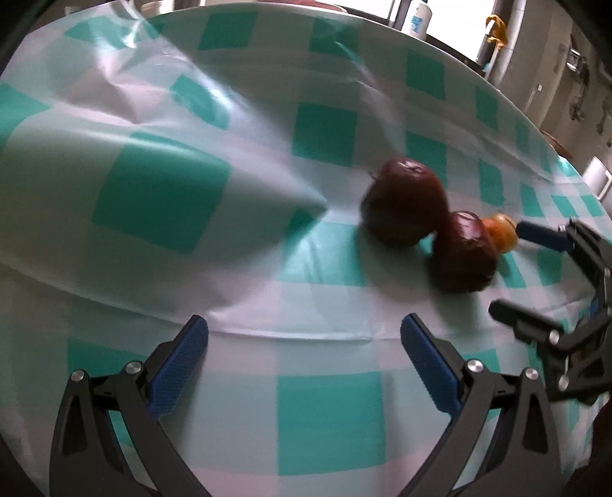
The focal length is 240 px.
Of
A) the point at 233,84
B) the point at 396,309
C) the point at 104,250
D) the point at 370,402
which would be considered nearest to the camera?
the point at 104,250

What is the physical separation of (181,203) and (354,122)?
0.545 ft

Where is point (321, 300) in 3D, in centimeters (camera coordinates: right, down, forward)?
(0.9, 2.9, 13.7)

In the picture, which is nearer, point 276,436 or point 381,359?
point 276,436

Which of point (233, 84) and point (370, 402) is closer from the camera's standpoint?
point (370, 402)

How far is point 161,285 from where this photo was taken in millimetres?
100

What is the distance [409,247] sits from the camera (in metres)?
0.178

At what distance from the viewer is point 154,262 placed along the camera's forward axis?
3.76 inches

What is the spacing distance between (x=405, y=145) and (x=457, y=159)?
73mm

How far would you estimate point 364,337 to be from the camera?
0.127 m

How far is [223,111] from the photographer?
0.157 meters

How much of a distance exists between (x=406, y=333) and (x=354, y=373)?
0.036 m

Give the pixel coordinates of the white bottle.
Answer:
[416,19]

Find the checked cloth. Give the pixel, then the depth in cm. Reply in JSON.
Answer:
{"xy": [160, 190], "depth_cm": 8.9}

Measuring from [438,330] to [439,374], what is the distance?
0.263 ft

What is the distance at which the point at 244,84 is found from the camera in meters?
0.168

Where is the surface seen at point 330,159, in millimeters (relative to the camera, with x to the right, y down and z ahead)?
(22, -79, 192)

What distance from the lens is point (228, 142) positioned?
14.7 centimetres

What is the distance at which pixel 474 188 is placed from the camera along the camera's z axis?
0.722ft
